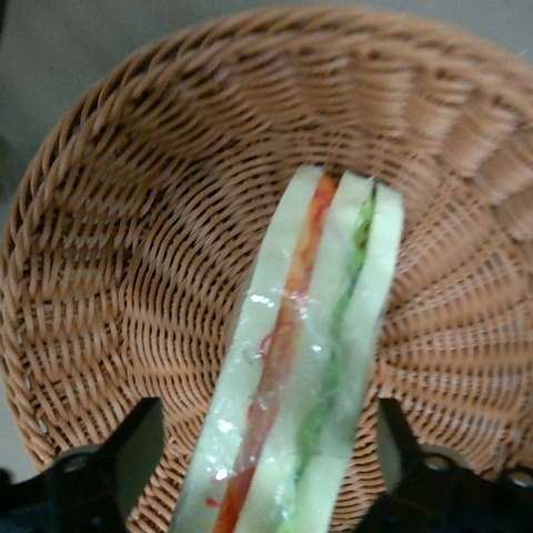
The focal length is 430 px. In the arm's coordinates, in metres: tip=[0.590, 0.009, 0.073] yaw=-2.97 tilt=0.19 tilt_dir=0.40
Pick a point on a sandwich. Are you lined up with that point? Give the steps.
Sandwich: at (307, 366)
Where the gripper would land: (273, 410)
Offset right in the image ≈ 0.017 m
Offset up in the image ≈ 0.026 m
Image right, in the arm's axes = (cos(yaw), sin(yaw)) = (cos(-2.97), sin(-2.97)) = (-0.985, -0.171)
Image up, in the arm's axes = (-sin(yaw), cos(yaw)) = (0.171, -0.985)
Move = offset right × image right + offset up × image up = 0.017 × (-0.985, -0.171) + 0.026 × (0.171, -0.985) = (-0.012, -0.029) m
Target = tip + move = (0.590, 0.009) + (-0.012, -0.029) = (0.578, -0.020) m
Distance to move = √((-0.012)² + (-0.029)²) = 0.031 m
Lined up (within 0.02 m)? 0.031 ≥ 0.02, so no
